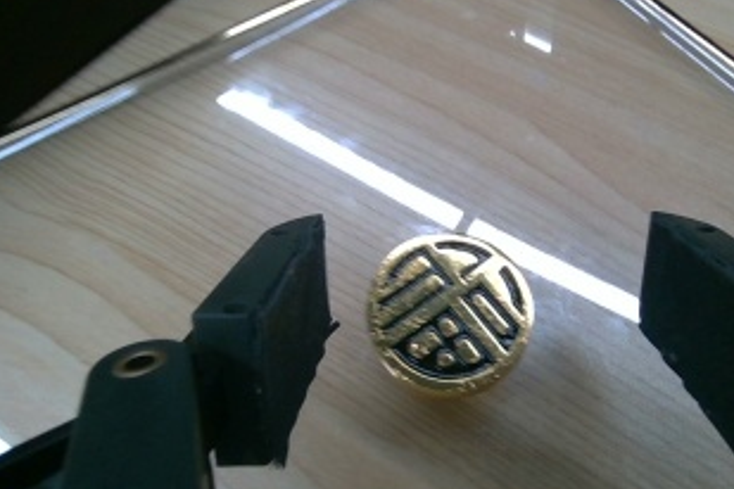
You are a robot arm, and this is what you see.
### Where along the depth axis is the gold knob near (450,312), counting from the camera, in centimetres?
10.6 cm from the camera.

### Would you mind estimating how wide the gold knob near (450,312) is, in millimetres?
Roughly 33 mm.

